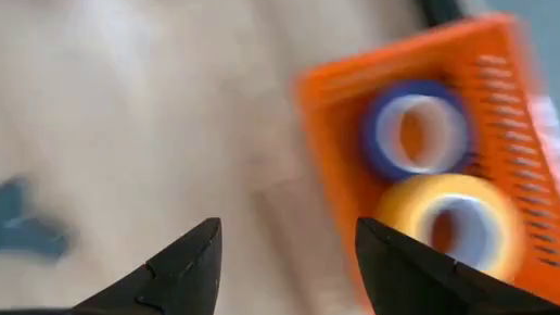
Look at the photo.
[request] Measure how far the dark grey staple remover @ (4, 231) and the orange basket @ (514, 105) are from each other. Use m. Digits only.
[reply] 0.284
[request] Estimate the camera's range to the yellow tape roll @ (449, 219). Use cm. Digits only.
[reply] 20.5
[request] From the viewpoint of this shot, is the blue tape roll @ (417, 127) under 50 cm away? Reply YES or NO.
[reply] YES
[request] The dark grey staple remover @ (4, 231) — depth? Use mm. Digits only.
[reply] 186
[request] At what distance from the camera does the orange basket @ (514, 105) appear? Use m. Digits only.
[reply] 0.189
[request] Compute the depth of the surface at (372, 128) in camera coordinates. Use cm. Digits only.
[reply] 19.9
